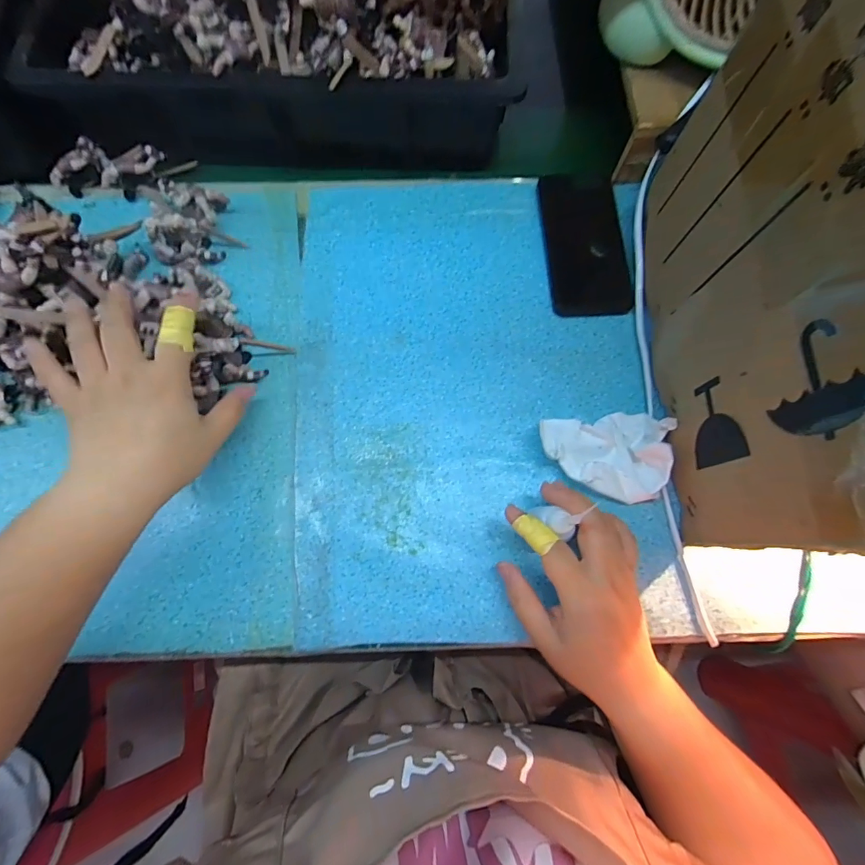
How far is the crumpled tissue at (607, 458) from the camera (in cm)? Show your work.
Edge pixels: (543, 451), (672, 452)
Actual span ≈ 10.4 cm
Span in pixels = √((672 − 543)² + (452 − 451)²) = 129 px
Focal length ≈ 420 px
Depth = focal length × actual span / span in pixels = 420 × 10.4 / 129 = 33.9 cm
